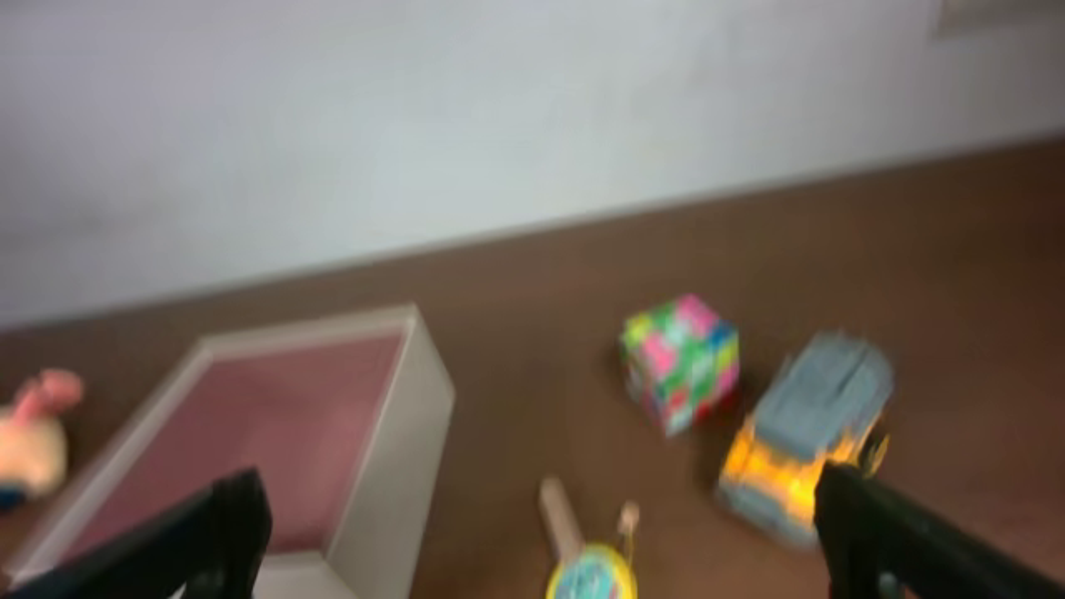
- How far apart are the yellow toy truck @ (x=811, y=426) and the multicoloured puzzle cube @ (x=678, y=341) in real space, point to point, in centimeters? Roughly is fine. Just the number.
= 10
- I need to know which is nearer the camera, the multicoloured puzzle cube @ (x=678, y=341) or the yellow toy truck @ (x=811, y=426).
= yellow toy truck
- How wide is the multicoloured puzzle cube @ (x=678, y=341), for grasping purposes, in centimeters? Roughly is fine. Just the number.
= 8
